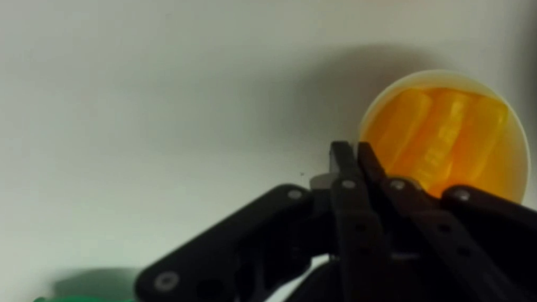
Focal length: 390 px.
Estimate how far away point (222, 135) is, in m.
0.204
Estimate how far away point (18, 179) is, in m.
0.212
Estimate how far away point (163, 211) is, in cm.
21.0
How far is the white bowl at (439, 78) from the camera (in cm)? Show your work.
True size ≈ 7.2 cm
Opposite edges: (360, 127), (526, 140)
Size in the image = √((526 − 360)² + (140 − 127)²) = 167 px
Depth = focal length × true size / size in the image = 390 × 7.2 / 167 = 16.8 cm
